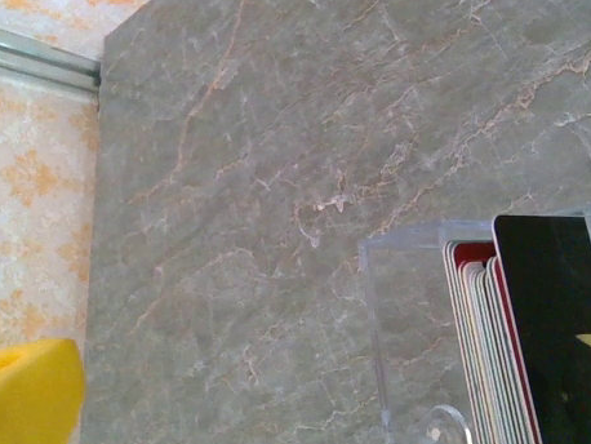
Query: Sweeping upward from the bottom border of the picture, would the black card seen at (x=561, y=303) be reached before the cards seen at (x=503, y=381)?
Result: no
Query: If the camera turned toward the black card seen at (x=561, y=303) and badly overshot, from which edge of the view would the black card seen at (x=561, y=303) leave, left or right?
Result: left
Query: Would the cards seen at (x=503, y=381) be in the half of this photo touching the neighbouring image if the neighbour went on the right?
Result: yes
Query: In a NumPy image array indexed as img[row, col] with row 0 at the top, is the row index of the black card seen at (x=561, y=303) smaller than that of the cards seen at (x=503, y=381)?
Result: yes
